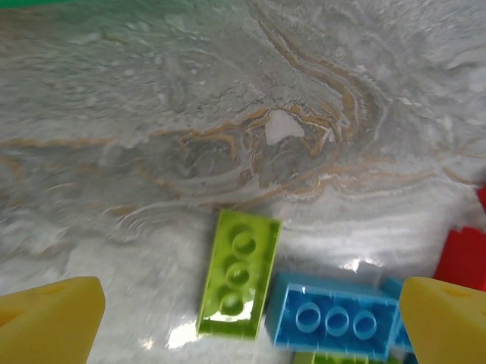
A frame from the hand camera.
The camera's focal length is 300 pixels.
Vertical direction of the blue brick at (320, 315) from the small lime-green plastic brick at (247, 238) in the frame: down
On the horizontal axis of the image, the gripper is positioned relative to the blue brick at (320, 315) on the left.
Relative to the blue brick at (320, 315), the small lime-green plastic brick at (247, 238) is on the left in the image.
